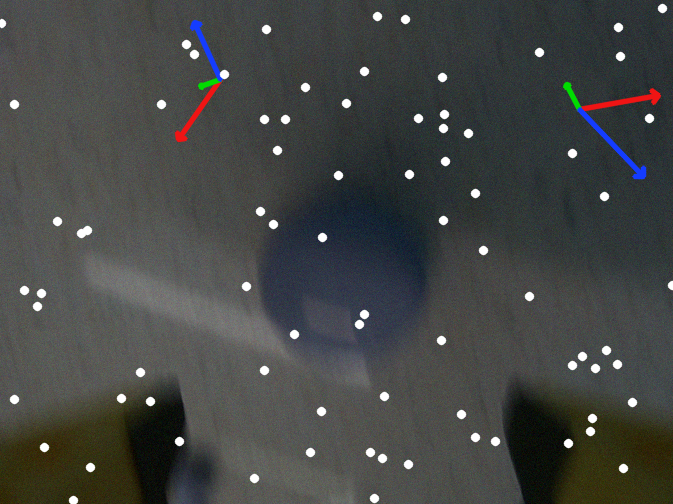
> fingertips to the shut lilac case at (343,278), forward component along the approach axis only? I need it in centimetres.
About 3.0 centimetres
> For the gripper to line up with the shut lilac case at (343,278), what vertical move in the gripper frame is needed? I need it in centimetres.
1.7 centimetres up
